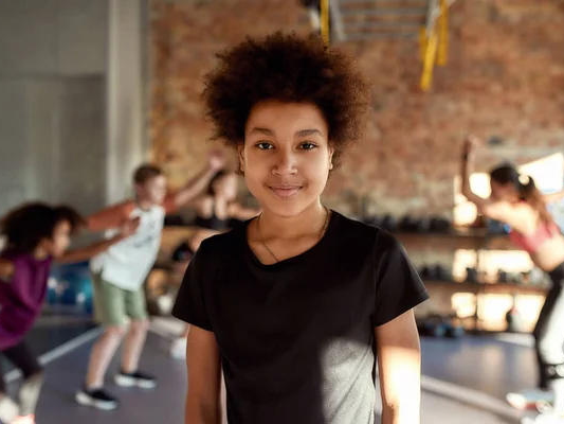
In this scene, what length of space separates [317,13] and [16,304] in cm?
255

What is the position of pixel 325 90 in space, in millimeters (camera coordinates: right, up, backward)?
(89, 250, -1139)

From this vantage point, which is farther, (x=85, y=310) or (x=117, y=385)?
(x=85, y=310)

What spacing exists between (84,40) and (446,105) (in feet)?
12.1

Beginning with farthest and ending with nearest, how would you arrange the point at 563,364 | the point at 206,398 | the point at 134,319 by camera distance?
the point at 134,319 > the point at 563,364 > the point at 206,398

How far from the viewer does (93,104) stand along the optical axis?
5.27m

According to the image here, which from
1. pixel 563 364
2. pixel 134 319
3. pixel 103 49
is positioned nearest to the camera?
pixel 563 364

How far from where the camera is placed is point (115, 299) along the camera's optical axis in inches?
143

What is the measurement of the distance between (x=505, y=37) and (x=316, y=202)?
545cm

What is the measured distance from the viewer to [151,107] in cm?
640

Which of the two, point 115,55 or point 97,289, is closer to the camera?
point 97,289

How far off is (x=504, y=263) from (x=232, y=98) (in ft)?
17.1

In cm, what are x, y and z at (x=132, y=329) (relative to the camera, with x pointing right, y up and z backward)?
(-103, -81, -384)

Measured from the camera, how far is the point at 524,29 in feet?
18.9

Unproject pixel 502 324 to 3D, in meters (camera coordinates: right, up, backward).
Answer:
(2.30, -1.18, -5.77)

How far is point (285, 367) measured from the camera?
1.07 metres

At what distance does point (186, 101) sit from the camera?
6.37 metres

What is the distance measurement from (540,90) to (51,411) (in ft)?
17.5

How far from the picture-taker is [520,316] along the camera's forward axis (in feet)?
17.9

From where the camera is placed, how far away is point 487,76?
19.1ft

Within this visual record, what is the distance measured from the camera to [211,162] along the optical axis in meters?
3.75

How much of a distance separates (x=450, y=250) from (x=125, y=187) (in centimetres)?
349

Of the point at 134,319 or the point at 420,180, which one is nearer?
the point at 134,319
